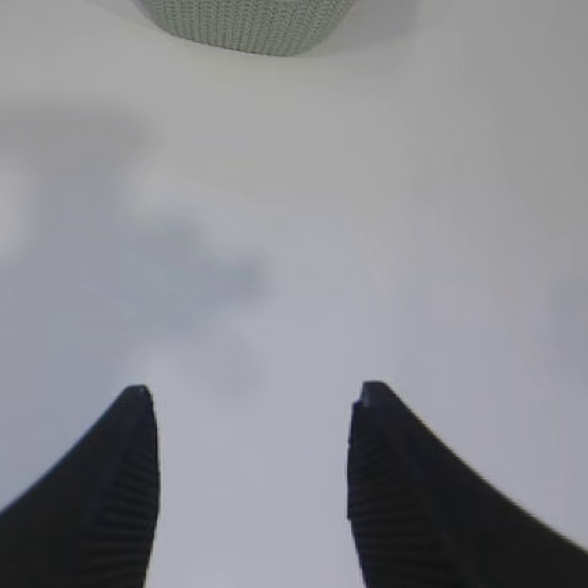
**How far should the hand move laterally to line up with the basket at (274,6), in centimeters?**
1.9 centimeters to the right

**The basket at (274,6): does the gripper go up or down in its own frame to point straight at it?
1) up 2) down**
1

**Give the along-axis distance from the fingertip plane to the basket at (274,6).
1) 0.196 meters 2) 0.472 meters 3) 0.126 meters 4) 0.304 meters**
4

